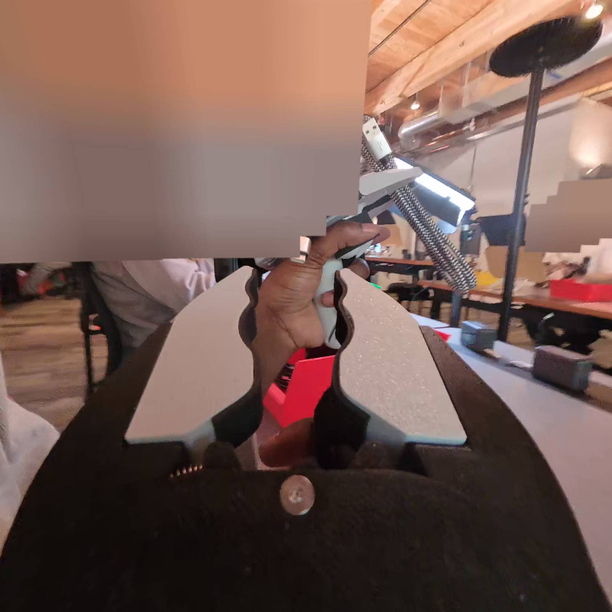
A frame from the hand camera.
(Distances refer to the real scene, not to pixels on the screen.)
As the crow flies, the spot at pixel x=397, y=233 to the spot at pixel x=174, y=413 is 2.73 m.
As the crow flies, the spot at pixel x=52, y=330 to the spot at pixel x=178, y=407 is 3.82 m.
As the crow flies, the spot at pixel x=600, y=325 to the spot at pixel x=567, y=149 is 3.77 m.
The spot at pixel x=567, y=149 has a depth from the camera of 3.99 m.
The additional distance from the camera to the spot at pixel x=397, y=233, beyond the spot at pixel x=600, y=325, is 0.96 m.
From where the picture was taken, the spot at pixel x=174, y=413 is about 0.07 m away.
